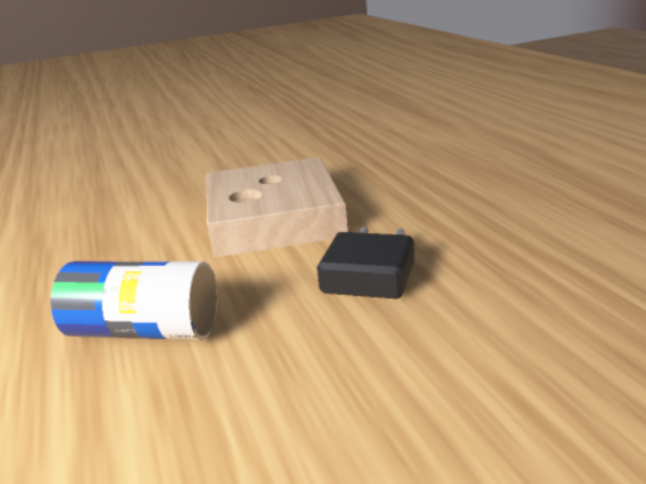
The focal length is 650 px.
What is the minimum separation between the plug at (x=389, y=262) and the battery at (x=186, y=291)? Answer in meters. 0.046
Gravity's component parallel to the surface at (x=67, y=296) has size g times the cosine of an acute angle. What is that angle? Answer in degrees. 35
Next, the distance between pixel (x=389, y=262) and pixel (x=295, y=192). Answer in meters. 0.096
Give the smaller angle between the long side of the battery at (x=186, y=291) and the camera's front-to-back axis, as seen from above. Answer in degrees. 78
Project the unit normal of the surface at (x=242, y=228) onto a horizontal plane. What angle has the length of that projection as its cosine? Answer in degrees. 0
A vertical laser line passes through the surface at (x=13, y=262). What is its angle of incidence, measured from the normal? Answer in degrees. 0
